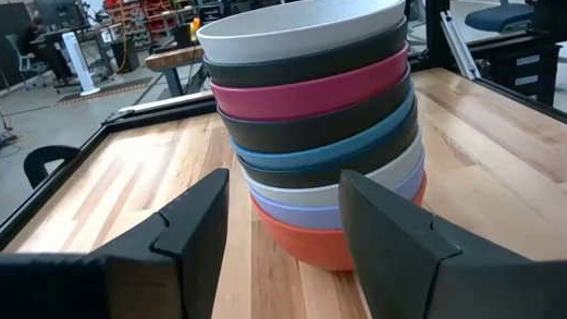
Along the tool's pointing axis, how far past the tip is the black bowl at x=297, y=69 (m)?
The black bowl at x=297, y=69: 0.106 m.
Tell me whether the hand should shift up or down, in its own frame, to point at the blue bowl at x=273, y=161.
You'd move down.
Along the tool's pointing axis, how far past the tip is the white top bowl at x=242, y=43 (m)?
The white top bowl at x=242, y=43: 0.113 m.
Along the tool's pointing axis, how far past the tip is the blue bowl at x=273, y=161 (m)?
The blue bowl at x=273, y=161: 0.123 m.
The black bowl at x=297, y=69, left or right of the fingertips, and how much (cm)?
1.2 cm right, roughly.
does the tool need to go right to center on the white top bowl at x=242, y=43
No
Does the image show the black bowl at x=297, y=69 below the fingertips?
No.
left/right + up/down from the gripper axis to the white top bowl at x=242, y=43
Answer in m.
You'd move 0.020 m left and 0.031 m up.
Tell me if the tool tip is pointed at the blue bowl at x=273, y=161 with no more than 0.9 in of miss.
No
